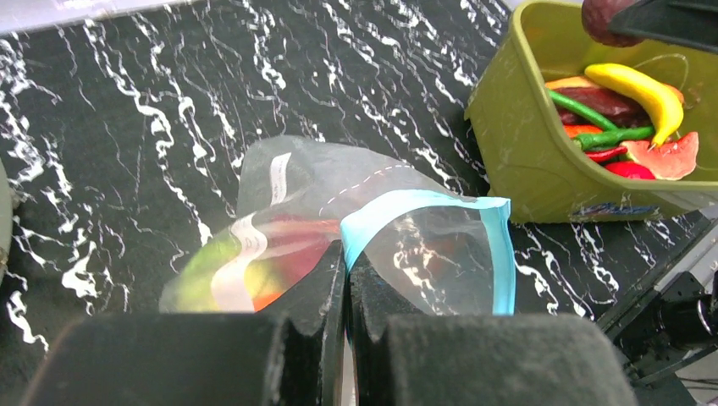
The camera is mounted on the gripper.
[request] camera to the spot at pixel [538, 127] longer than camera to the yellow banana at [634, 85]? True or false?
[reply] false
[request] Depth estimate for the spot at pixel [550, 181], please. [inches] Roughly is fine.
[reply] 16 inches
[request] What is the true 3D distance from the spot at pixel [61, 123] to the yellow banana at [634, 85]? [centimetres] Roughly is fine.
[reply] 79 centimetres
